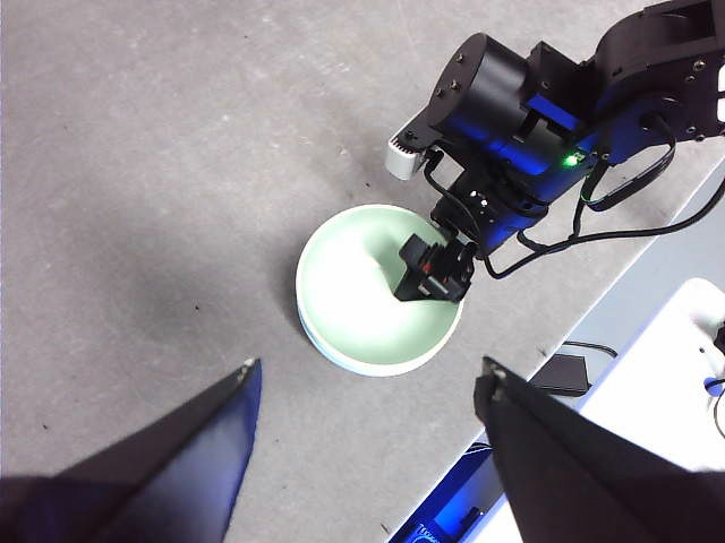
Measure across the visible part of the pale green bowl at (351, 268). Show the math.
Physical size ≈ 15.2 cm
Opposite edges: (352, 208), (398, 374)
Size in pixels = √((398 - 352)² + (374 - 208)²) = 172 px
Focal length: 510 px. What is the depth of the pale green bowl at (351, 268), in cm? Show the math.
Distance = focal length × physical size / size in pixels = 510 × 15.2 / 172 = 45.1 cm
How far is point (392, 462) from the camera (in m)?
0.439
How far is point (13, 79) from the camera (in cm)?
53.8
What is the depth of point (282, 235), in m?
0.513
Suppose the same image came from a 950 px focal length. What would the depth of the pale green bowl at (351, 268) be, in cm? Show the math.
Distance = focal length × physical size / size in pixels = 950 × 15.2 / 172 = 84.0 cm
